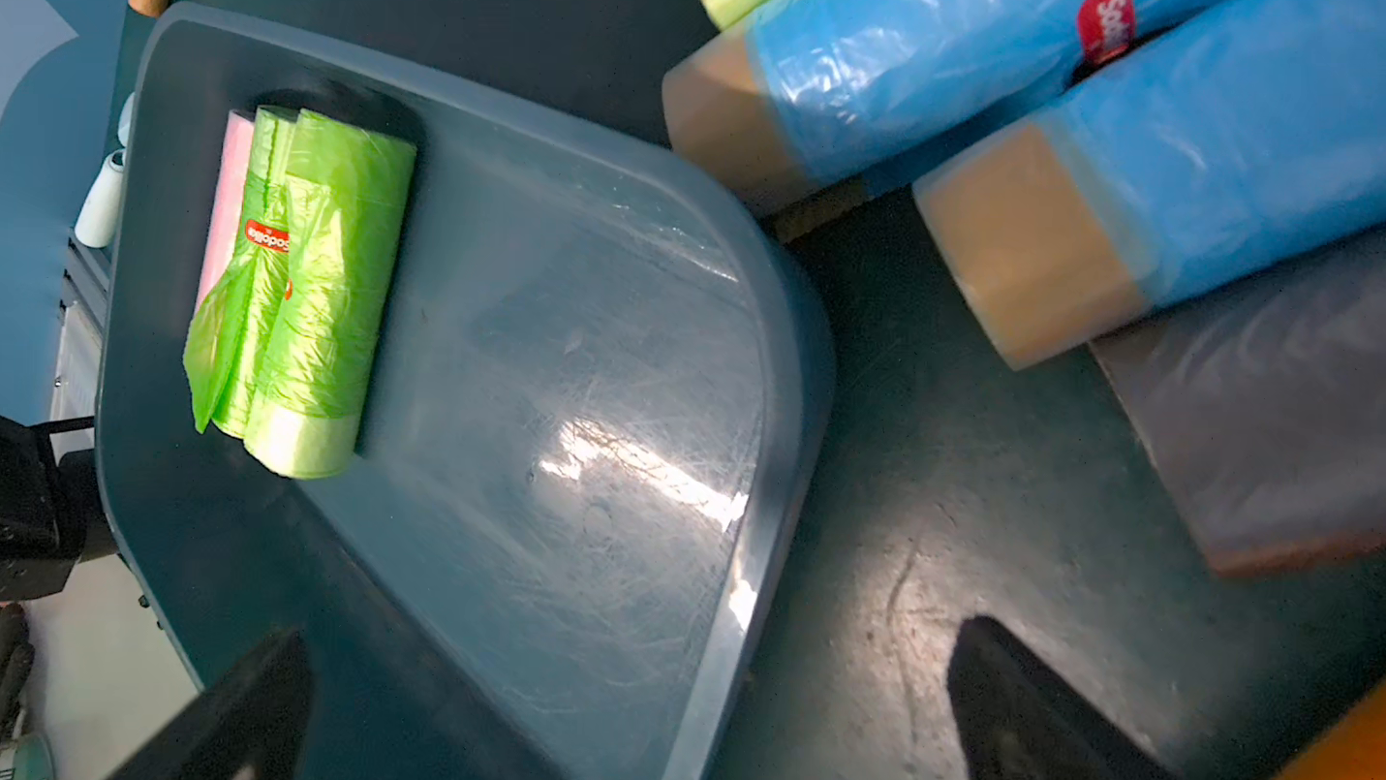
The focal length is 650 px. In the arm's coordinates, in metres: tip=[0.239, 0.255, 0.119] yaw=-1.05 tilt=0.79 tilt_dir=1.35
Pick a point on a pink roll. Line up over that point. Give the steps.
Pink roll: at (237, 146)
Spot straight below the gripper: (746, 598)
Offset right in the picture ≈ -0.280 m
Offset up in the picture ≈ 0.132 m
Picture right, in the arm's axes = (cos(yaw), sin(yaw)) = (cos(-1.05), sin(-1.05)) = (0.498, -0.867)
Picture up, in the arm's axes = (-sin(yaw), cos(yaw)) = (0.867, 0.498)
Move = offset right × picture right + offset up × picture up = -0.280 × (0.498, -0.867) + 0.132 × (0.867, 0.498) = (-0.025, 0.308) m
Goal = tip + move = (0.239, 0.255) + (-0.025, 0.308) = (0.214, 0.563) m
Length of the move = √((-0.025)² + 0.308²) = 0.309 m
Lined up before moving (within 0.02 m)? 0.309 ≥ 0.02, so no
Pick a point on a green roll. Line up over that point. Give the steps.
Green roll: at (347, 167)
Spot straight below the gripper: (746, 598)
Offset right in the picture ≈ -0.188 m
Offset up in the picture ≈ 0.110 m
Picture right, in the arm's axes = (cos(yaw), sin(yaw)) = (cos(-1.05), sin(-1.05)) = (0.498, -0.867)
Picture up, in the arm's axes = (-sin(yaw), cos(yaw)) = (0.867, 0.498)
Move = offset right × picture right + offset up × picture up = -0.188 × (0.498, -0.867) + 0.110 × (0.867, 0.498) = (0.002, 0.218) m
Goal = tip + move = (0.239, 0.255) + (0.002, 0.218) = (0.241, 0.473) m
Length of the move = √(0.002² + 0.218²) = 0.218 m
Lined up before moving (within 0.02 m)? 0.218 ≥ 0.02, so no
